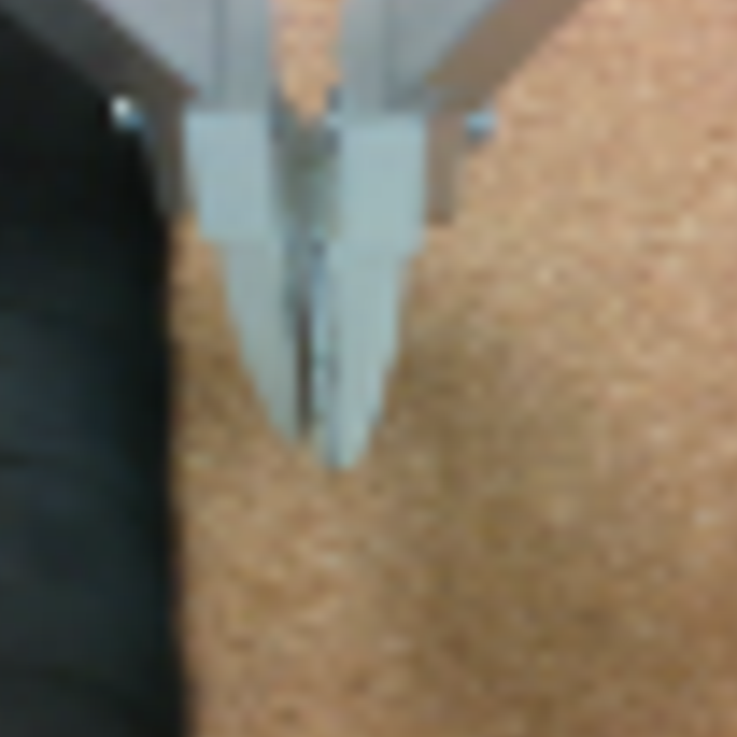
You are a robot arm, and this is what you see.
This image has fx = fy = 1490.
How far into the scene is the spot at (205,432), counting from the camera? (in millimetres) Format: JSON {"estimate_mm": 327}
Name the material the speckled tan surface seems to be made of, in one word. Cork
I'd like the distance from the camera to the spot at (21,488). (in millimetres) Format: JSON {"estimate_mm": 130}
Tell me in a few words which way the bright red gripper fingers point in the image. Downward, but they're pale blue-grey, not red.
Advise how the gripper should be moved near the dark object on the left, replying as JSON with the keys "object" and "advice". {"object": "dark object on the left", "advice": "Move slowly and keep the gripper clear of its edge to avoid bumping it."}
